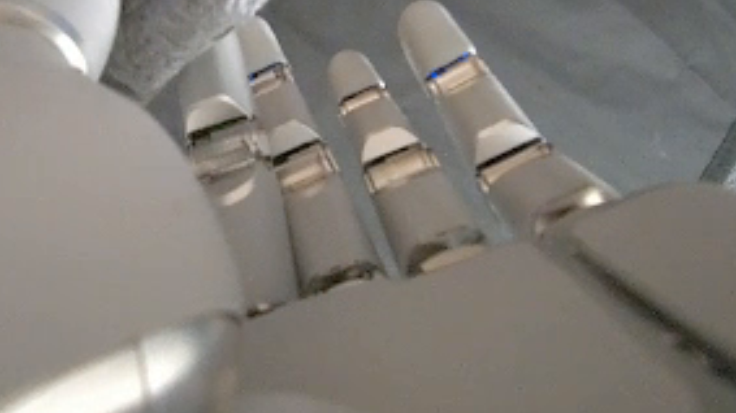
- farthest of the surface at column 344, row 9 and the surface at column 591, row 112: The surface at column 591, row 112
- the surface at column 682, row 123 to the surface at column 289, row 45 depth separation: 152 millimeters
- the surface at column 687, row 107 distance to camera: 727 millimeters
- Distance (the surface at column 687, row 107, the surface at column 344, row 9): 372 millimeters
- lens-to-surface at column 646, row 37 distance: 703 millimeters
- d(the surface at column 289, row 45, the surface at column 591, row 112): 320 millimeters
